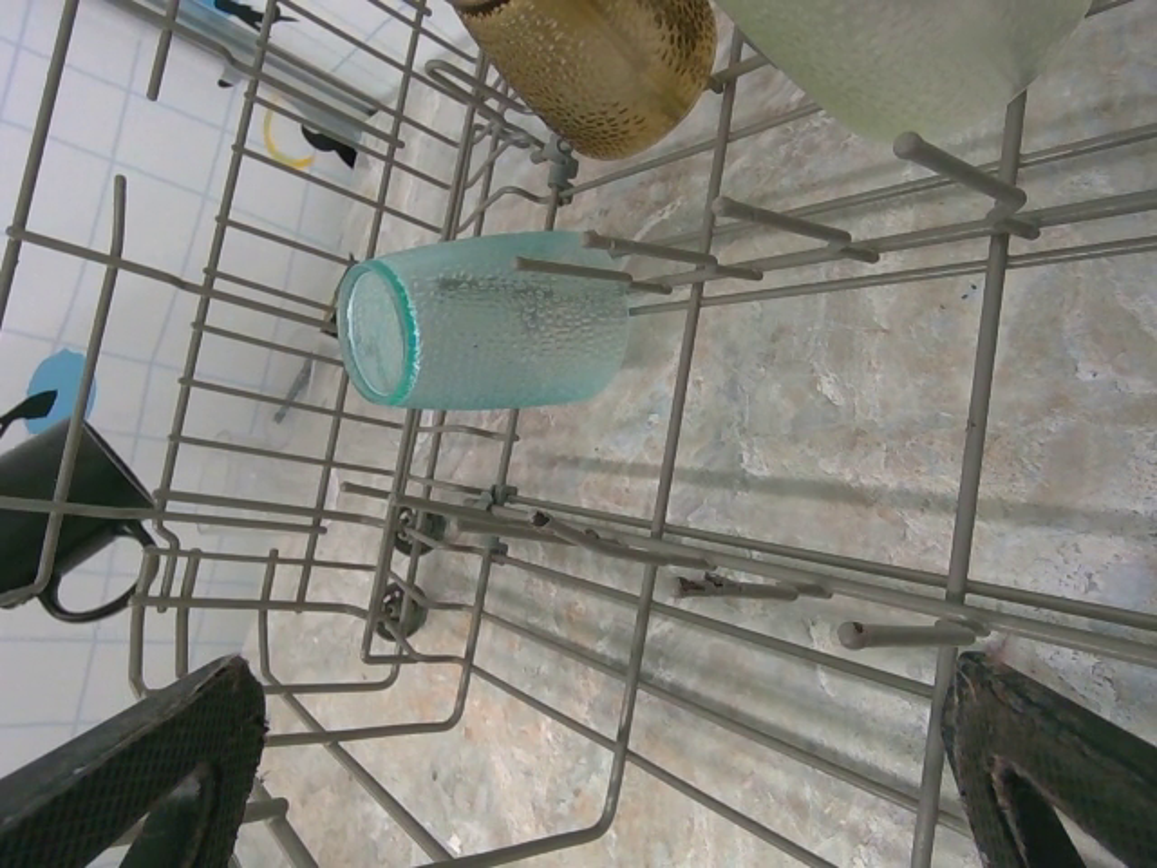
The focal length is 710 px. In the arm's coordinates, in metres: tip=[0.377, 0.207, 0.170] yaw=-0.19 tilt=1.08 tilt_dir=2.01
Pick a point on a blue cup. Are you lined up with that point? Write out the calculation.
Blue cup: pixel (479, 344)
Where the gripper would land, going straight down: (1029, 687)
Gap right in the image ~ -0.125 m
Gap up in the image ~ 0.119 m
Image right, in the arm's axes = (cos(yaw), sin(yaw)) = (cos(-0.19), sin(-0.19)) = (0.982, -0.189)
Image up, in the arm's axes = (-sin(yaw), cos(yaw)) = (0.189, 0.982)
Move = gap right * image right + gap up * image up = -0.125 * (0.982, -0.189) + 0.119 * (0.189, 0.982) = (-0.100, 0.140) m
Target = tip + move = (0.377, 0.207) + (-0.100, 0.140) = (0.277, 0.347) m
Distance to move = sqrt((-0.100)**2 + 0.140**2) = 0.172 m
Lined up (within 0.02 m)? 0.172 >= 0.02, so no
